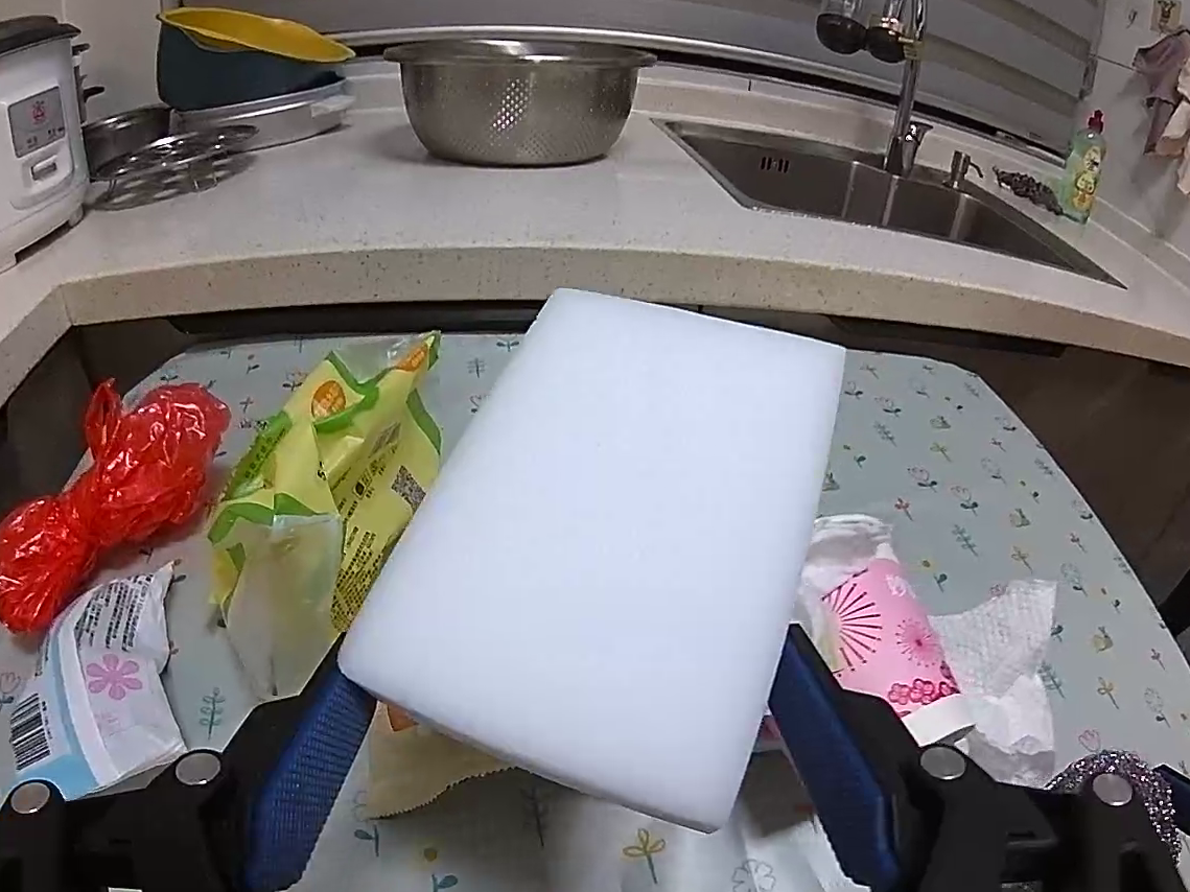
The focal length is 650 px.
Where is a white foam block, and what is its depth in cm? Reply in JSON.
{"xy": [583, 603], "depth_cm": 9.8}
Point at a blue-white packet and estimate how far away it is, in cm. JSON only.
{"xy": [90, 721], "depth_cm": 17.0}
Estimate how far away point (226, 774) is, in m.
0.068
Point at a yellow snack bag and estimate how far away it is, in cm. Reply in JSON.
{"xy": [333, 475], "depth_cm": 22.4}
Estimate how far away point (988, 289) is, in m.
0.450
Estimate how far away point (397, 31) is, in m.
0.783
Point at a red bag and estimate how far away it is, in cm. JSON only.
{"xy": [154, 456], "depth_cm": 25.9}
